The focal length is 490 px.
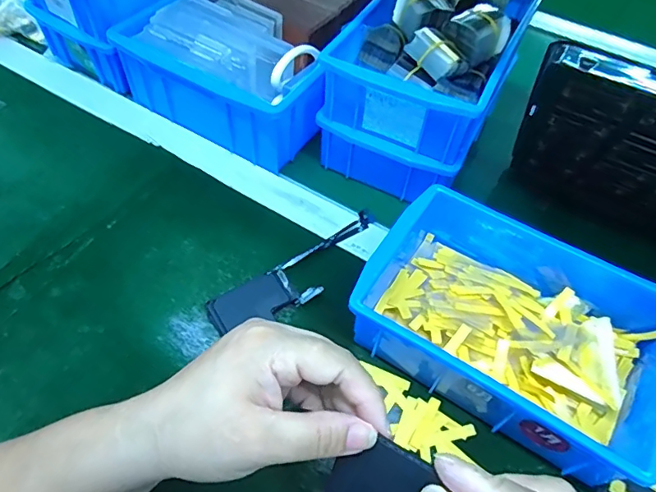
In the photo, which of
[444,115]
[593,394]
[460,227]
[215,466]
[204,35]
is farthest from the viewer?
[204,35]

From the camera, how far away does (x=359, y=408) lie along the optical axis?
0.225 metres

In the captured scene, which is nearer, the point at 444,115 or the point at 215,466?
the point at 215,466

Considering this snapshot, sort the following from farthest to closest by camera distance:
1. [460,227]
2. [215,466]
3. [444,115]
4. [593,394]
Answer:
[460,227], [444,115], [593,394], [215,466]

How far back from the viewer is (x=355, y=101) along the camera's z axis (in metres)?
0.405

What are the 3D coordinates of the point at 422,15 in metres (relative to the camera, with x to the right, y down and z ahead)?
(0.077, -0.191, 0.412)

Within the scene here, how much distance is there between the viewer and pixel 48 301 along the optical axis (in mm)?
372

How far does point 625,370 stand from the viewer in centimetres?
36.4

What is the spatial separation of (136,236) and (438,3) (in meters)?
0.322

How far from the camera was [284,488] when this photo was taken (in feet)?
0.995

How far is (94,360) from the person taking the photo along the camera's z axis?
1.136ft

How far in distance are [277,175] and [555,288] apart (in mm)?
260

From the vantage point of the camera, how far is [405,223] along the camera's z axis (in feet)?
1.192

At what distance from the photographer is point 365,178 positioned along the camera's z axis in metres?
0.465

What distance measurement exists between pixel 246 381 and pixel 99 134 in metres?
0.386

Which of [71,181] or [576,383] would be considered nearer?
[576,383]

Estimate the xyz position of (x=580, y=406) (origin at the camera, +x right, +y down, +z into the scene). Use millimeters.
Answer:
(170, 109, 337)

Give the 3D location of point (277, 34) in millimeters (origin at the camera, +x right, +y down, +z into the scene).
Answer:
(-52, -214, 494)

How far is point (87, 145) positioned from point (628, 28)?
2.901ft

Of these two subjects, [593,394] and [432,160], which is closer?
[593,394]

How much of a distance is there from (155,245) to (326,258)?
0.147 m

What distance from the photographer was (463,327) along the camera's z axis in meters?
0.354

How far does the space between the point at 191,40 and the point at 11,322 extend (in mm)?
302
